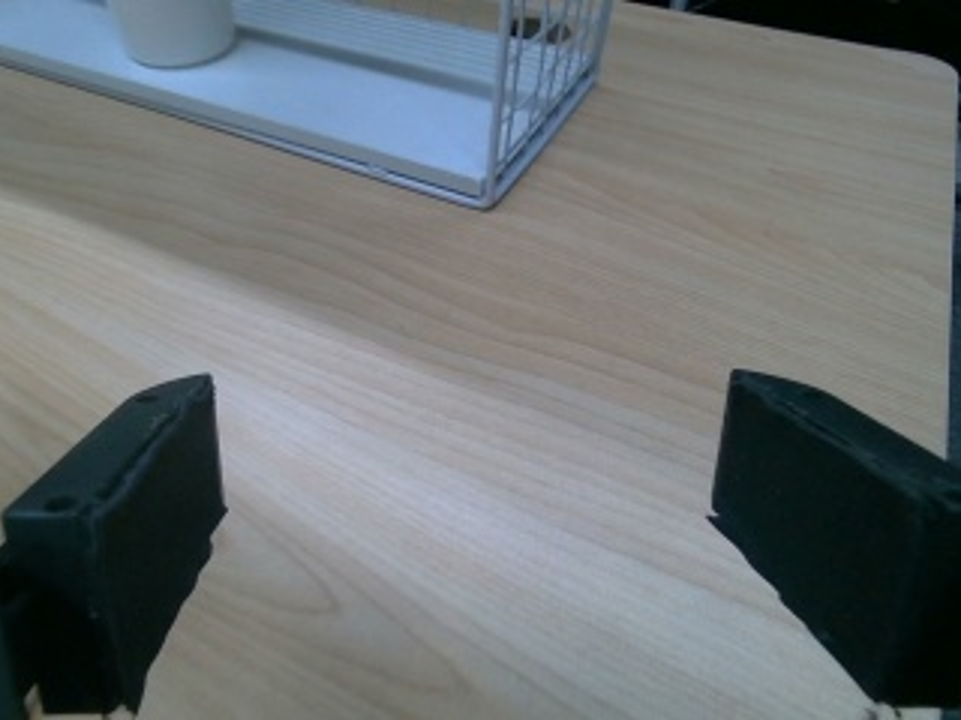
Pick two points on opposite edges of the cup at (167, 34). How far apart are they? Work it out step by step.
Actual span ≈ 6.0 cm
Edges: (121, 34), (232, 34)
Span in the image = 232 - 121 = 111 px
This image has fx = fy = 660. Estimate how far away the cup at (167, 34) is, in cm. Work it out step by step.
Distance = focal length * actual span / span in the image = 660 * 6.0 / 111 = 35.7 cm
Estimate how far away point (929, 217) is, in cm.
29.9
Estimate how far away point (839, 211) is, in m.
0.303
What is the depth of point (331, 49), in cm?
38.4
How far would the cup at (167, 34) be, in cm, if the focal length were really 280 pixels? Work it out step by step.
Distance = focal length * actual span / span in the image = 280 * 6.0 / 111 = 15.1 cm
